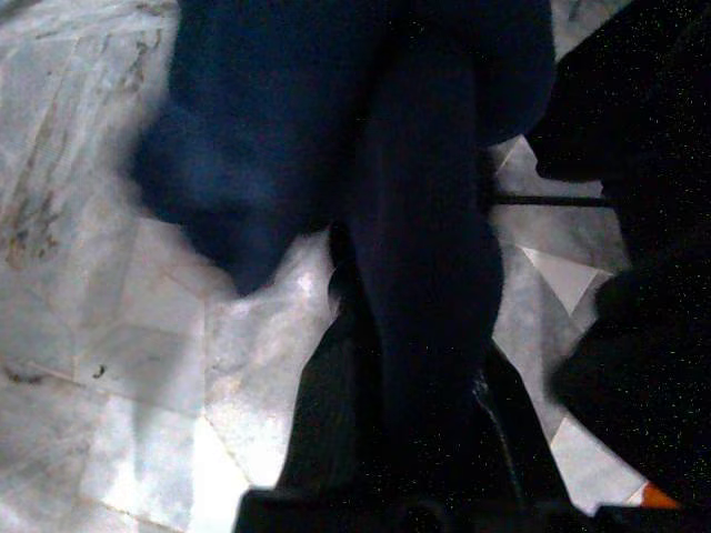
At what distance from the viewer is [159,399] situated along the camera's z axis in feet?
2.440

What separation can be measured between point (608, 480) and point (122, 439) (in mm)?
740

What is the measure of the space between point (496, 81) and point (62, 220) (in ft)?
3.462

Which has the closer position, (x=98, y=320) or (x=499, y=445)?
(x=499, y=445)

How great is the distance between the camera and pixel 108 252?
87.7 cm

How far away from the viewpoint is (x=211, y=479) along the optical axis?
2.243ft

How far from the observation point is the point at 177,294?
0.825 meters

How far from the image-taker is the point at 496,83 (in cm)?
6.2

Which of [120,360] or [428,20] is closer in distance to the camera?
[428,20]

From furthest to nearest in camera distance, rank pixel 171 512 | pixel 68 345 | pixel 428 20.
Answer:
pixel 68 345 → pixel 171 512 → pixel 428 20

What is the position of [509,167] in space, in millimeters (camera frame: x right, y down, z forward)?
(308, -193, 903)

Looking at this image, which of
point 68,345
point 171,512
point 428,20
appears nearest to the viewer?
point 428,20

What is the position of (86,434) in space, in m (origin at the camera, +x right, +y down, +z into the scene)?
(-0.436, 0.277, 0.730)

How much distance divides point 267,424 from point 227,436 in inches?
2.56

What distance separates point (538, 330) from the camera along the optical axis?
2.436 ft

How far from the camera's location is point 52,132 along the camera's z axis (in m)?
1.032

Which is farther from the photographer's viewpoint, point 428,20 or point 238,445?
point 238,445

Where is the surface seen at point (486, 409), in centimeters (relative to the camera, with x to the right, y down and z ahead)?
(1.9, 2.1, 6.4)

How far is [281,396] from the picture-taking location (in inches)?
28.59

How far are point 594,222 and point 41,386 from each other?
3.349 feet

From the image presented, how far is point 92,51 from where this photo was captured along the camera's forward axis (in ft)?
3.807

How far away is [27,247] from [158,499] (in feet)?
1.863

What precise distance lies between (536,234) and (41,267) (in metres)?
0.942
